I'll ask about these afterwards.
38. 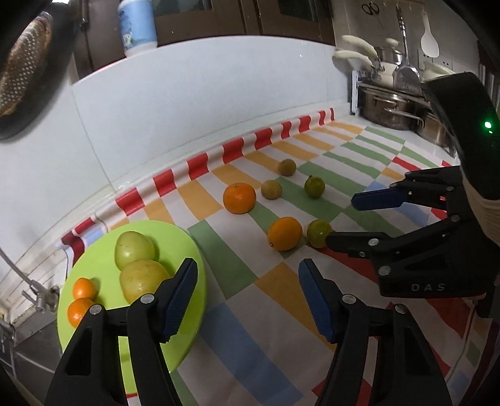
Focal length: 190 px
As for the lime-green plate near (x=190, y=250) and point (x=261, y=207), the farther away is point (x=261, y=207).
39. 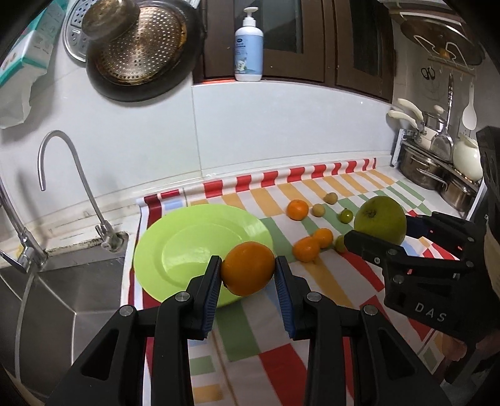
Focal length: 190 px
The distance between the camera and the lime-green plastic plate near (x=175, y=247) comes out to 30 centimeters.
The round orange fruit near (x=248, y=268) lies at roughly 10 centimeters from the camera.
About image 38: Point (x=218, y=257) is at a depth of 20 centimeters.
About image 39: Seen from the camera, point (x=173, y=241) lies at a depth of 31 centimeters.
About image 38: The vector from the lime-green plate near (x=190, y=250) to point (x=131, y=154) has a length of 20 centimeters.
